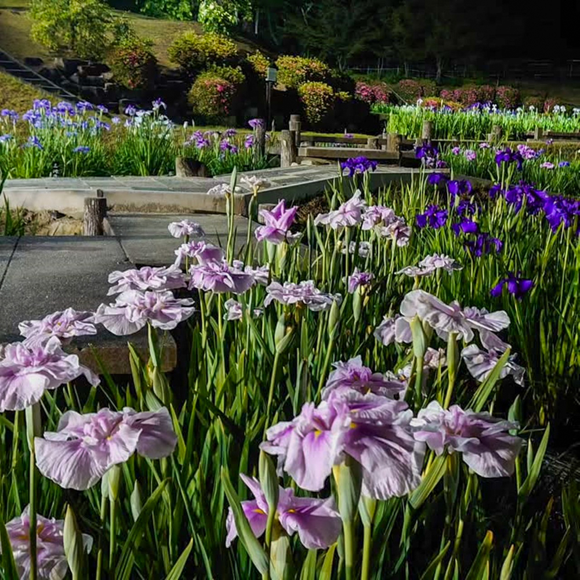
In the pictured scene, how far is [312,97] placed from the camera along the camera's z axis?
56.9 ft

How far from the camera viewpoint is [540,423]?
240 cm

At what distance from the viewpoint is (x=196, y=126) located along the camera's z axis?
15.5 m

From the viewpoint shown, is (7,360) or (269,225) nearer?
(7,360)

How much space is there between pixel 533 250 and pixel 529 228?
1.81 feet

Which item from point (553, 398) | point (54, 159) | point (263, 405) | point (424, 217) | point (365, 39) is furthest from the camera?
point (365, 39)

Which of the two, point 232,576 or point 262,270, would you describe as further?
point 262,270

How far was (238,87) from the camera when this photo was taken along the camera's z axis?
16.4m

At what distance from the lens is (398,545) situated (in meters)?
1.21

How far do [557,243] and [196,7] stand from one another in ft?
95.0

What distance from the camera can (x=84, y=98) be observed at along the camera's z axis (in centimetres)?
1505

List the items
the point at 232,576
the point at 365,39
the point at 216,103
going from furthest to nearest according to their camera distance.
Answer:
1. the point at 365,39
2. the point at 216,103
3. the point at 232,576

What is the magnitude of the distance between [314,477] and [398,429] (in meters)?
0.07

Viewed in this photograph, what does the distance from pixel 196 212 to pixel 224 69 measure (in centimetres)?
1272

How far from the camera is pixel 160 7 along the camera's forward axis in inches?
1138

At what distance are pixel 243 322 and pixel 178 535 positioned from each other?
2.02 ft

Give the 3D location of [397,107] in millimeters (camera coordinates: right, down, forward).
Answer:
(2802, -4751, 19312)

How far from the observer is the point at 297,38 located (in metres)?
30.3

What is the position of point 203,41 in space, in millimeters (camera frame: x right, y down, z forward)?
(-2061, -5908, 17625)

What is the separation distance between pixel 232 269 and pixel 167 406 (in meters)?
0.35

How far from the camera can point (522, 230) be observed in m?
3.38

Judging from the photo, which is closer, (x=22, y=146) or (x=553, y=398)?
(x=553, y=398)

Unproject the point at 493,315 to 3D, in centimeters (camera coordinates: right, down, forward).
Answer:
(28, 4, 102)
